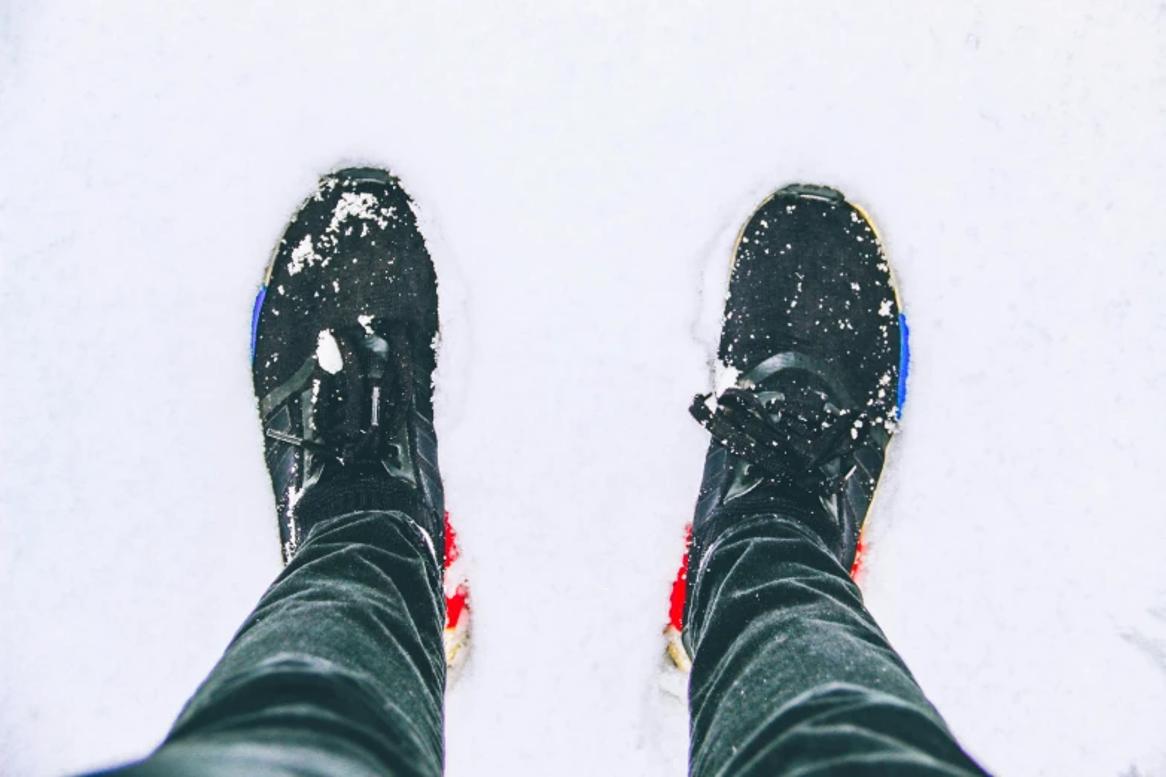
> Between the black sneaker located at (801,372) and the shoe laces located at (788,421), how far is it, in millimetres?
47 millimetres
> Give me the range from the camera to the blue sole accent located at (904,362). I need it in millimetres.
499 millimetres
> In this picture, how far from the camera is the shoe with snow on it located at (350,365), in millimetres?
460 millimetres
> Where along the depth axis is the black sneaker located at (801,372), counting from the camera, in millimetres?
493 millimetres
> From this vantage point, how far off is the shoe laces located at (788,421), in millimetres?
457 millimetres
